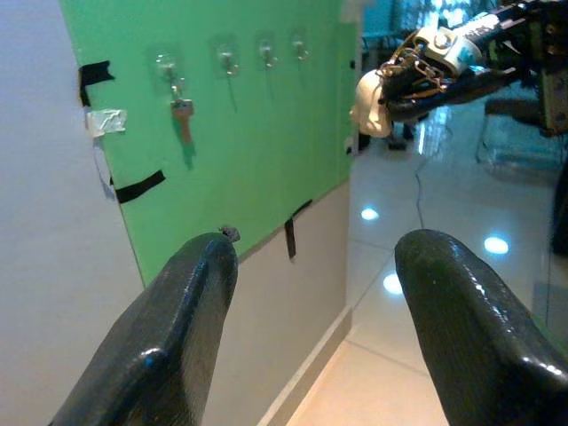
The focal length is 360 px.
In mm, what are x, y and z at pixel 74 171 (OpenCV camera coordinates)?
(-180, -38, 308)

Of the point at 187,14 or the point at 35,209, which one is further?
the point at 187,14

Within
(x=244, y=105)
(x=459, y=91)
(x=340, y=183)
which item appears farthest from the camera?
(x=340, y=183)

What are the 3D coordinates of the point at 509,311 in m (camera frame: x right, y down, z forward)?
(0.040, 0.017, 0.064)

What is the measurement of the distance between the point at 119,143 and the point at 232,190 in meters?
0.180

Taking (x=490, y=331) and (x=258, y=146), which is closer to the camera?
(x=490, y=331)

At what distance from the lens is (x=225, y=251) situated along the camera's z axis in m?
0.092

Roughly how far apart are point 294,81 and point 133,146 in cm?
29.7

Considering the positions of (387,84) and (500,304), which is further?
(387,84)

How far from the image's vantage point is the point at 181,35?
365mm

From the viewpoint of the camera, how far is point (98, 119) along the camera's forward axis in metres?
0.312

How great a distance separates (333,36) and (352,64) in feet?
0.349

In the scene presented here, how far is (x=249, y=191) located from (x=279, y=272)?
0.206 meters

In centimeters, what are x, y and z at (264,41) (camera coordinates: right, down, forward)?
(-2.7, -23.3, 47.9)

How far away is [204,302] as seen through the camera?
71 millimetres

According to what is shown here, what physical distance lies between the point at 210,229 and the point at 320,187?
12.65 inches

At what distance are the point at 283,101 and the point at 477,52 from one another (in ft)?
1.075

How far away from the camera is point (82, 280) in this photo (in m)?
0.337

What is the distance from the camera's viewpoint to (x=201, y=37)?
0.387m

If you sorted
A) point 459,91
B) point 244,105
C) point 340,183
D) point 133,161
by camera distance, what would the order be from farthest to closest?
point 340,183
point 244,105
point 133,161
point 459,91

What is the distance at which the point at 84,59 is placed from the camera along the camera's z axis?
0.295m

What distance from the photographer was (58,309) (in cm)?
32.5

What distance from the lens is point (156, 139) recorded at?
368 mm
